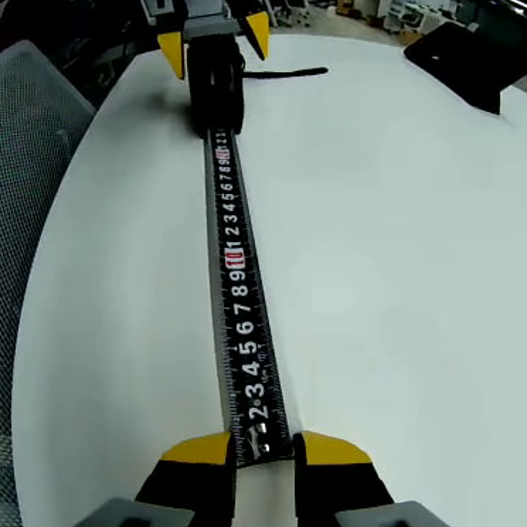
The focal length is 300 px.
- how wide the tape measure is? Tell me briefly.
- Looks like 0.025m.
